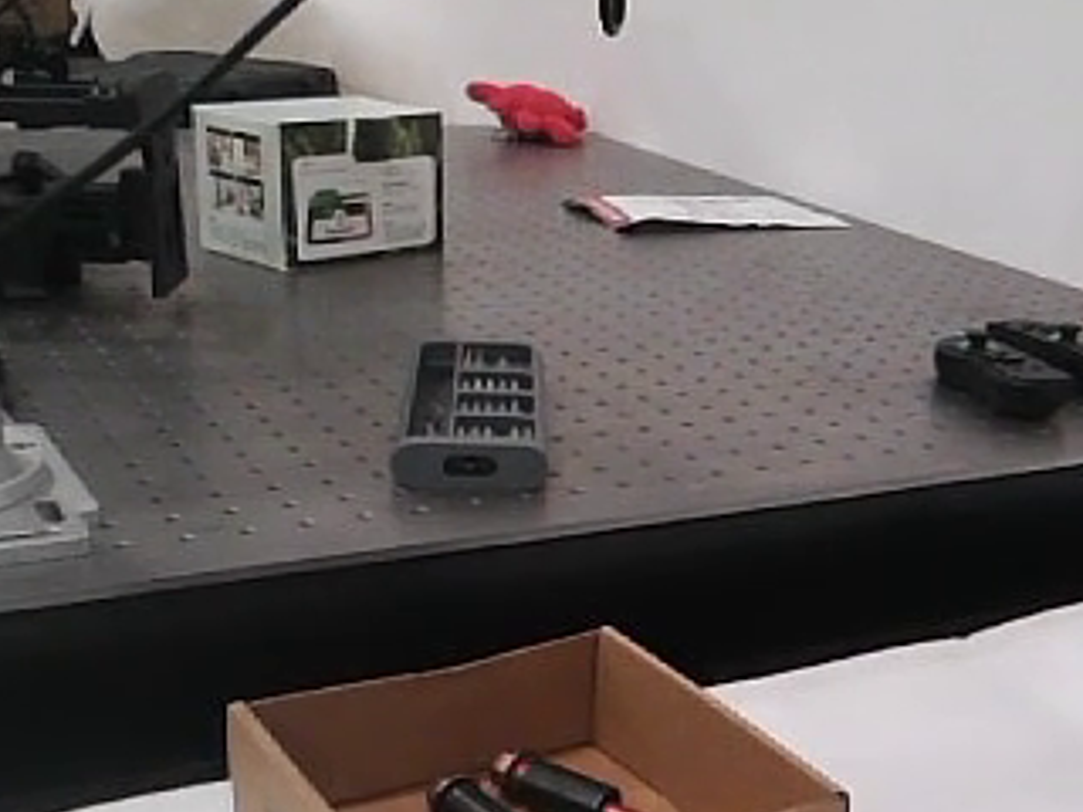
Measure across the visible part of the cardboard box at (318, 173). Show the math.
Physical size ≈ 10.1 cm
Edge pixels: (318, 99), (318, 262)
Size in pixels = 262 - 99 = 163 px
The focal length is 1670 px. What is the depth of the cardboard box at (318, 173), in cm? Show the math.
Distance from the camera = focal length · physical size / size in pixels = 1670 · 10.1 / 163 = 103.5 cm
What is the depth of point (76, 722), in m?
0.603
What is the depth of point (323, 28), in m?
2.188
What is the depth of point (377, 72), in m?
2.147
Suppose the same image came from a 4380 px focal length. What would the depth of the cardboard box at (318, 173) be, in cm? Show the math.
Distance from the camera = focal length · physical size / size in pixels = 4380 · 10.1 / 163 = 271.4 cm
